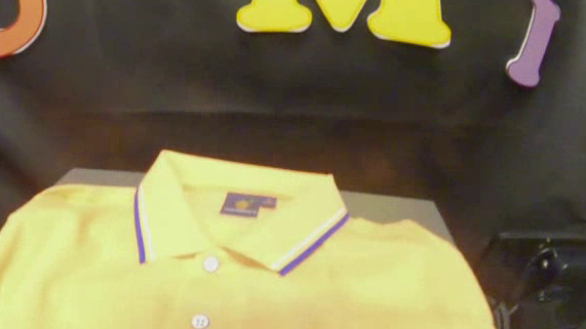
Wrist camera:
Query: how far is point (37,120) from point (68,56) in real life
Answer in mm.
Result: 173
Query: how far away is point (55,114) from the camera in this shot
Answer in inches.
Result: 20.5
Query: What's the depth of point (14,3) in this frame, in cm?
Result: 38.2
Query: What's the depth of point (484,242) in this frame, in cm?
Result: 78.0
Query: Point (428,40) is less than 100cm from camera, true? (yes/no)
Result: Yes.
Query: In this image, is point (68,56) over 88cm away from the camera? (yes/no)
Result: No.
